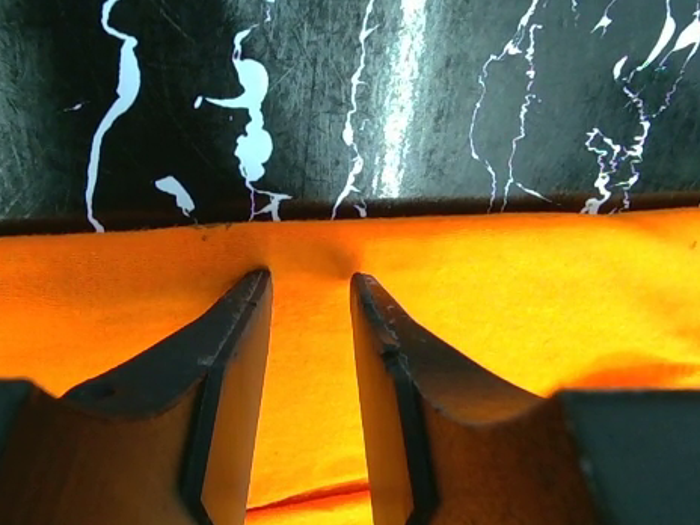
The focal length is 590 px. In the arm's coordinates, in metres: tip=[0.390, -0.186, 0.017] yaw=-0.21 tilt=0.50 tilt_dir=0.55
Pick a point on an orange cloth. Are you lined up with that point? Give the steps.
Orange cloth: at (650, 299)
Going straight down, the gripper lands at: (301, 280)
Offset right in the picture ≈ 0.126 m
Offset up in the picture ≈ -0.035 m
Picture right, in the arm's axes = (cos(yaw), sin(yaw)) = (cos(-0.21), sin(-0.21)) = (0.978, -0.208)
Picture up, in the arm's axes = (-sin(yaw), cos(yaw)) = (0.208, 0.978)
Move = offset right × picture right + offset up × picture up = 0.126 × (0.978, -0.208) + (-0.035) × (0.208, 0.978) = (0.116, -0.060) m
Goal = tip + move = (0.390, -0.186) + (0.116, -0.060) = (0.506, -0.246) m
Length of the move = √(0.116² + (-0.060)²) = 0.131 m
Lined up (within 0.02 m)? 0.131 ≥ 0.02, so no
